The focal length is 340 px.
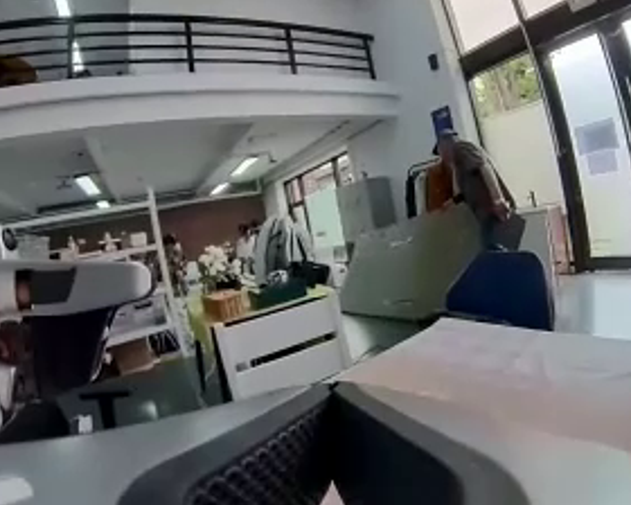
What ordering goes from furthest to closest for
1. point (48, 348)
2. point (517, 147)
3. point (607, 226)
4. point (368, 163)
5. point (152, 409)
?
point (368, 163)
point (517, 147)
point (607, 226)
point (152, 409)
point (48, 348)

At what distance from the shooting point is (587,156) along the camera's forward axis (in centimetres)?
275.3

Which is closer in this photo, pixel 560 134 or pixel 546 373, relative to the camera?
pixel 546 373

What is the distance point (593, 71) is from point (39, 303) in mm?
4052

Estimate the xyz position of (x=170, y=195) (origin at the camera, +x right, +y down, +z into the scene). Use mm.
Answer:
(-2814, -1072, 6274)

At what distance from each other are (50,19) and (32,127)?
1.33 meters

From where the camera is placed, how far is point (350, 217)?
5.26m

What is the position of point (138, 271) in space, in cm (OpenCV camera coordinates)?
(-11.9, 1.4, 21.9)

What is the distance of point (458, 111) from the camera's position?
11.788ft

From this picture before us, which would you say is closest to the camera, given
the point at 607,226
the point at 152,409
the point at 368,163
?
the point at 152,409

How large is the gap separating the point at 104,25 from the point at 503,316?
15.204 feet

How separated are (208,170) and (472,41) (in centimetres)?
465.7

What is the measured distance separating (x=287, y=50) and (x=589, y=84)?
3.49m

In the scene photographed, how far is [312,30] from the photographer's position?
3.99m

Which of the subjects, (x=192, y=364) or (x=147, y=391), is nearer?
(x=147, y=391)

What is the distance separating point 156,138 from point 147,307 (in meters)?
2.38

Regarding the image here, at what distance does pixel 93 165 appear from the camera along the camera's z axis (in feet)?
14.79

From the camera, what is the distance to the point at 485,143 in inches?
145.85

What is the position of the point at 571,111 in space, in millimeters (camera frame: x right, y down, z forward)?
(2615, -1405, 2759)

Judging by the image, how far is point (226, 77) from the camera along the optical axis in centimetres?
326.7

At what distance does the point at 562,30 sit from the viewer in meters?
2.48

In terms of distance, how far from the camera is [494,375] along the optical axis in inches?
21.37

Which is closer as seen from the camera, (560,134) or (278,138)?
(560,134)
